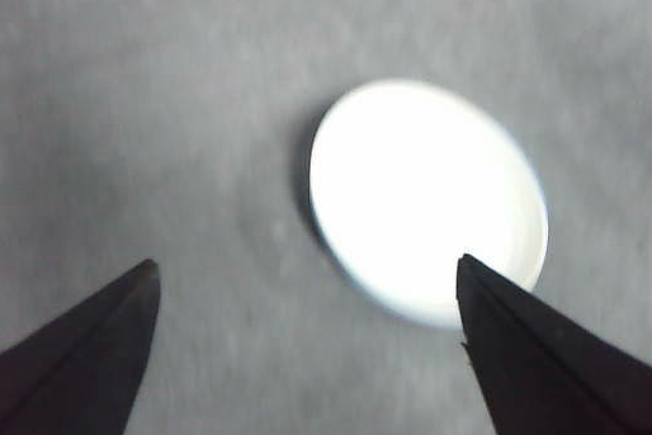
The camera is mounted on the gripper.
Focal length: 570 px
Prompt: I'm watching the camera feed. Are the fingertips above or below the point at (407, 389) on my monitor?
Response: above

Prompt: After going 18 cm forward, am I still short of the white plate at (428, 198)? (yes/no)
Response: yes

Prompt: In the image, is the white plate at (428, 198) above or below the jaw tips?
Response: above

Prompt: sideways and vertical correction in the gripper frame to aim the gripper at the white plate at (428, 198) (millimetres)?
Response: right: 99 mm and down: 150 mm

